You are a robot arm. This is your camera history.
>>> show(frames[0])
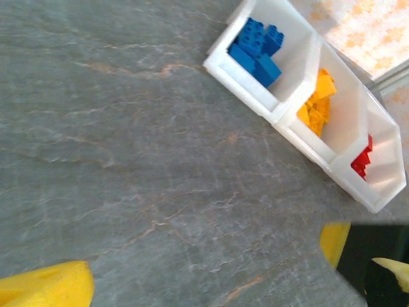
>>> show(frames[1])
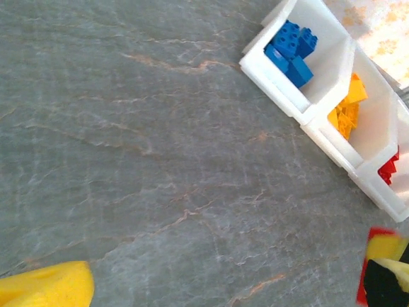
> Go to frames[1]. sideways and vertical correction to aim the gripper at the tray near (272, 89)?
2.2 in to the right; 0.5 in up
